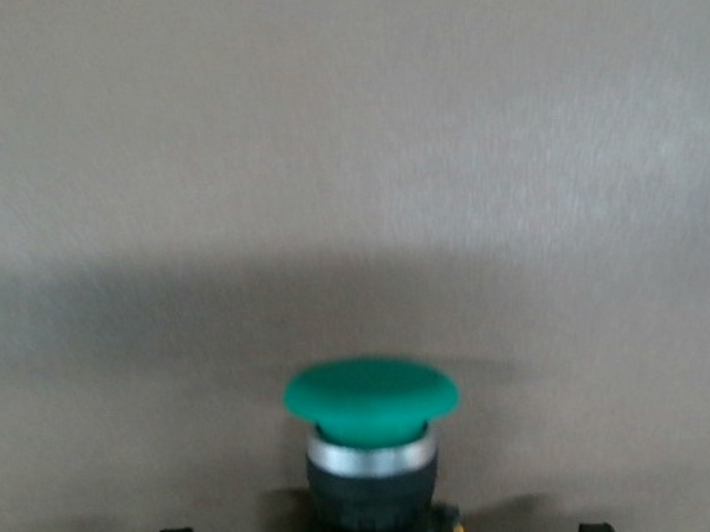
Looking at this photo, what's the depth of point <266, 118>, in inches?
6.2
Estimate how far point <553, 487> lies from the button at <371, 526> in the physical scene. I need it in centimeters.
4.8
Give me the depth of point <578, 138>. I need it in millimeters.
150
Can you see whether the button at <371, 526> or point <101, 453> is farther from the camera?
point <101, 453>
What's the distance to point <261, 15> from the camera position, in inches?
6.2
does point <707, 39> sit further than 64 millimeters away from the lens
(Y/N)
Y.
